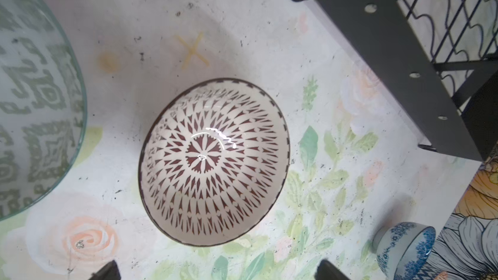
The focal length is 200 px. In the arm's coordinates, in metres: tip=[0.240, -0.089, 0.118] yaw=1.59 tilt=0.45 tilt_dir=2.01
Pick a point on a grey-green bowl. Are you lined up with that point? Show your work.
Grey-green bowl: pixel (2, 111)
Spot straight below the gripper: (178, 200)
Gap right in the picture ≈ -0.099 m
Gap up in the picture ≈ 0.067 m
Picture right, in the arm's axes = (cos(yaw), sin(yaw)) = (cos(1.59), sin(1.59)) = (-0.019, 1.000)
Picture up, in the arm's axes = (-sin(yaw), cos(yaw)) = (-1.000, -0.019)
Move = gap right × picture right + gap up × picture up = -0.099 × (-0.019, 1.000) + 0.067 × (-1.000, -0.019) = (-0.065, -0.100) m
Target = tip + move = (0.240, -0.089) + (-0.065, -0.100) = (0.175, -0.189) m
Length of the move = √((-0.065)² + (-0.100)²) = 0.119 m
Lined up (within 0.02 m)? 0.119 ≥ 0.02, so no
